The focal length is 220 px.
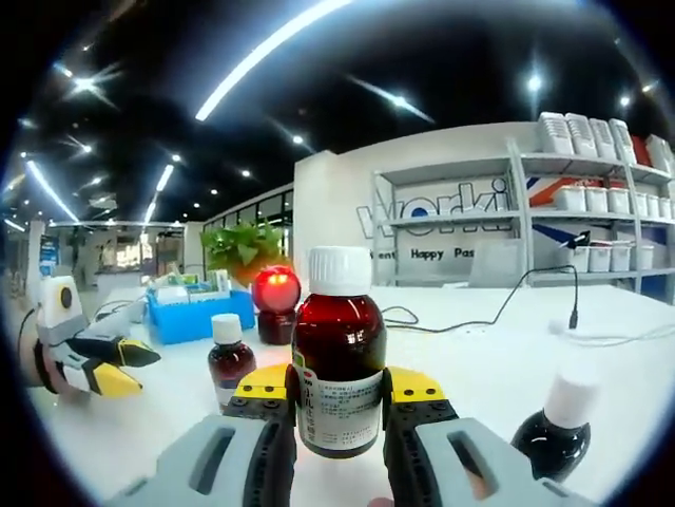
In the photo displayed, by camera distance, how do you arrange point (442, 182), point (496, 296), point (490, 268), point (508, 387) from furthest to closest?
point (442, 182), point (490, 268), point (496, 296), point (508, 387)

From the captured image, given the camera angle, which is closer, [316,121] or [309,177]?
[316,121]

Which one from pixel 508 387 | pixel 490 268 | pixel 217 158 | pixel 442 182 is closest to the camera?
pixel 508 387

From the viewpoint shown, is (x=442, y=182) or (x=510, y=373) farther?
(x=442, y=182)

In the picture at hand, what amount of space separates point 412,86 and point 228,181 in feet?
13.269

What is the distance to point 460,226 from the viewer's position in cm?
230.9

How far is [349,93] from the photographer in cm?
206.5

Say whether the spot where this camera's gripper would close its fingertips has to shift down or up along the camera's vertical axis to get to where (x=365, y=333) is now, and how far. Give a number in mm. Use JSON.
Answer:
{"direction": "up", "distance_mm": 26}

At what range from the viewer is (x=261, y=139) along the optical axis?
2923 millimetres

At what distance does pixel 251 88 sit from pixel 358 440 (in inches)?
113.10

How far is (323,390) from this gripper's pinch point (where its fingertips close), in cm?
4.8

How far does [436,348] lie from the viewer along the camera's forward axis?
1.039ft

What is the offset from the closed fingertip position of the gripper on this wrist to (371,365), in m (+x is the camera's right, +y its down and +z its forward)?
(0.000, -0.010, -0.040)

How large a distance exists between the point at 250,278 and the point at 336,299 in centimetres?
67.7

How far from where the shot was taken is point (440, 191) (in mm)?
2420

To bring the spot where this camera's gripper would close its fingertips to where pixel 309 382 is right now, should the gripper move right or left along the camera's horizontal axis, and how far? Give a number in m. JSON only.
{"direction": "left", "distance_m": 0.028}

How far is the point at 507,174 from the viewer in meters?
1.805

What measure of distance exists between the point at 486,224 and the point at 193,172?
198.45 inches

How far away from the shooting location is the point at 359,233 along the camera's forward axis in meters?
3.074

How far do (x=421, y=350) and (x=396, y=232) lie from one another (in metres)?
2.526

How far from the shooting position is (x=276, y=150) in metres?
3.261

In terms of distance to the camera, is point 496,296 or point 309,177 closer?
point 496,296

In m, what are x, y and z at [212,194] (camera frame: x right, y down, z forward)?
(-3.375, -1.652, 4.734)

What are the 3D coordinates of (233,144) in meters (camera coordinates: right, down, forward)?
(-1.806, -1.859, 2.897)

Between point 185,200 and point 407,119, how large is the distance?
5581 mm

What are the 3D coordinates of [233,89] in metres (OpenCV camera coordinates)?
(-1.283, -1.944, 1.736)

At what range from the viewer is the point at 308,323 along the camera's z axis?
0.089m
